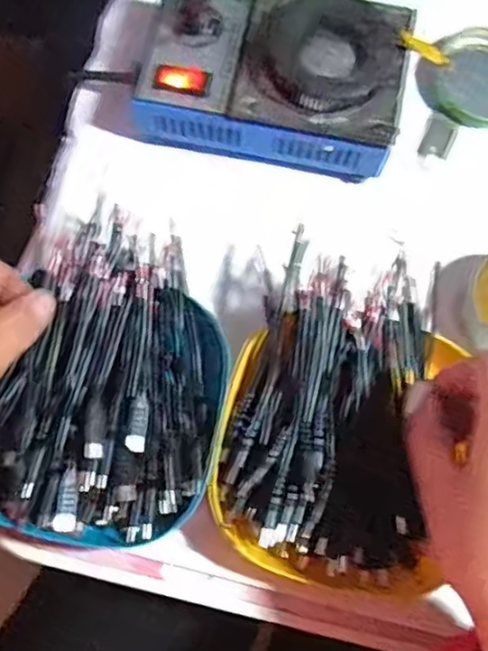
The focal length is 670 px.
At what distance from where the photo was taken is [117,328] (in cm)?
35.1

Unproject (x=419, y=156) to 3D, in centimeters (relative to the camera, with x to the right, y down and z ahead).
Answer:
(11.0, -10.5, 43.2)

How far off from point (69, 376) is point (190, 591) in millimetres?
131

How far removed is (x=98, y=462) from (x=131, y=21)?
29.3 cm

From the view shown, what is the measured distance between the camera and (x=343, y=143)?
395 millimetres

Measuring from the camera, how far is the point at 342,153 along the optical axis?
399 mm

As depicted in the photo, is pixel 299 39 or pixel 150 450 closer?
pixel 150 450

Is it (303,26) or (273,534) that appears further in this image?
(303,26)

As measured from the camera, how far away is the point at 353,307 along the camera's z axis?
356mm

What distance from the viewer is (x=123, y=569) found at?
348 mm

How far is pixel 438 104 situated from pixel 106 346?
0.266m

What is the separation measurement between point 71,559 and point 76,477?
52 mm

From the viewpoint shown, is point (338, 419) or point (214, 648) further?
point (214, 648)

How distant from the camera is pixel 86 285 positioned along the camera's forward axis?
13.75 inches

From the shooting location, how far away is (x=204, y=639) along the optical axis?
16.05 inches

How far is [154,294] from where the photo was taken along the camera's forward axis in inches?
14.11

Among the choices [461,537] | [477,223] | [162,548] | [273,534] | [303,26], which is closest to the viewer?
[461,537]

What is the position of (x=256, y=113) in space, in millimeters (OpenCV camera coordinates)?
(7, -119, 387)

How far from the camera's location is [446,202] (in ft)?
1.398

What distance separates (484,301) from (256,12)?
0.703 ft

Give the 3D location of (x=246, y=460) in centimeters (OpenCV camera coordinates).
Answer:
(0.1, 6.7, 32.9)

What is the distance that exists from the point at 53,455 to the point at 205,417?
0.080 meters

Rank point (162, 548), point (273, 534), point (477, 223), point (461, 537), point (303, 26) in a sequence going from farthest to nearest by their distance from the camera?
point (477, 223) > point (303, 26) > point (162, 548) > point (273, 534) > point (461, 537)
